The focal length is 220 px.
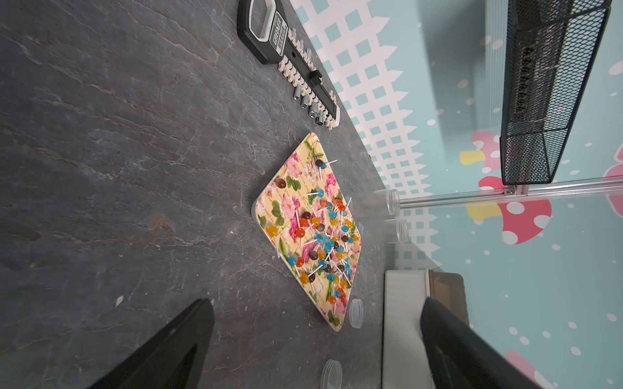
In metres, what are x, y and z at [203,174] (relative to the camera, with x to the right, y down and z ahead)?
(-0.120, -0.015, 0.234)

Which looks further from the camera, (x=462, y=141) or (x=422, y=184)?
(x=422, y=184)

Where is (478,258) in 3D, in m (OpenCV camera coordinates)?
(0.579, 0.231, 0.767)

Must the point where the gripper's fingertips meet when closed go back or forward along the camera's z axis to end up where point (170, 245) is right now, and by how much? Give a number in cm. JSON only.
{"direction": "forward", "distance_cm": 10.4}

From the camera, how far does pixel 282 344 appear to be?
0.985 feet

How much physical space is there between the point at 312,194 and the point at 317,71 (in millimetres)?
225

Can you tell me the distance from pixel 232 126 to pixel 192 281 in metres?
0.17

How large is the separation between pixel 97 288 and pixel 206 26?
0.27 meters

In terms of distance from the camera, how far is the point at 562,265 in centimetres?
65.5

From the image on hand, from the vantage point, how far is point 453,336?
0.07 metres

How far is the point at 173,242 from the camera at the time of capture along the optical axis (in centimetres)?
20.2

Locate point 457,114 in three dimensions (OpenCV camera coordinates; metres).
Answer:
(0.400, -0.194, 0.608)

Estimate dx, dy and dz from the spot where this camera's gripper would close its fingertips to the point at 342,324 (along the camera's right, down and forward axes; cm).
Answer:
(5.7, 21.2, 35.1)

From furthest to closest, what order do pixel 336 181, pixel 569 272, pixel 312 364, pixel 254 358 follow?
1. pixel 569 272
2. pixel 336 181
3. pixel 312 364
4. pixel 254 358

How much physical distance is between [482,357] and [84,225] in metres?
0.23

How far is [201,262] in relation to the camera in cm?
22.2

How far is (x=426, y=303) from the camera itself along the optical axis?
0.09 meters

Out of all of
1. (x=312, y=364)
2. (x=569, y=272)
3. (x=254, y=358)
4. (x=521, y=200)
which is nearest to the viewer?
(x=254, y=358)

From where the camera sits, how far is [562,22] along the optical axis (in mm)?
275

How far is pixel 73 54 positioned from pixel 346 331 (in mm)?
535

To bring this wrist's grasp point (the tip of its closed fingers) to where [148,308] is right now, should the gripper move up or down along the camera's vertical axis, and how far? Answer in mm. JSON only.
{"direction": "down", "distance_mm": 43}

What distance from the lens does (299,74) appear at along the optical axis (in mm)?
396

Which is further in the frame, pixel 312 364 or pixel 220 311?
pixel 312 364

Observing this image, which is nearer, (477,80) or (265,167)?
(265,167)

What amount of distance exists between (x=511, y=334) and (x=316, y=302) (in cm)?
66.6

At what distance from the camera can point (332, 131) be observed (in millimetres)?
512

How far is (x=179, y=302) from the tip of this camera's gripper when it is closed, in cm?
17.0
